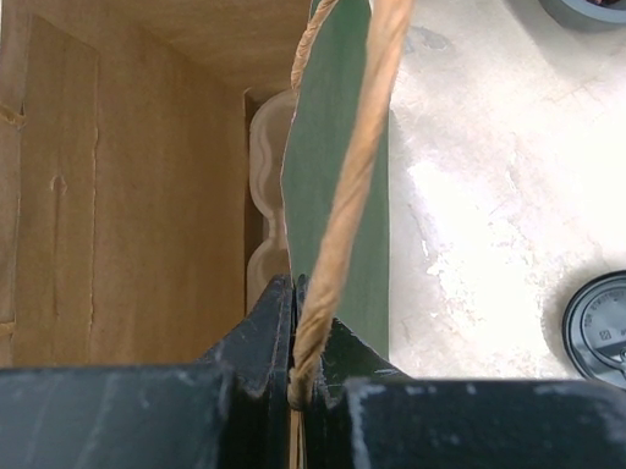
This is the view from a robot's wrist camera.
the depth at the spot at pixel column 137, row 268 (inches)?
It's about 9.3 inches away.

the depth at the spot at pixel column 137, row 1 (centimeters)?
About 20.9 centimeters from the camera.

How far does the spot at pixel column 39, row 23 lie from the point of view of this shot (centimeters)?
Roughly 17.4 centimeters.

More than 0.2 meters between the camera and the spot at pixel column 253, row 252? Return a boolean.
True

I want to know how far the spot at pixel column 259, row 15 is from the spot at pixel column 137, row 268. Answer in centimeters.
I'd say 13.9 centimeters.

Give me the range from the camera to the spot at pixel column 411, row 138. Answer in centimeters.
Maybe 39.9 centimeters.

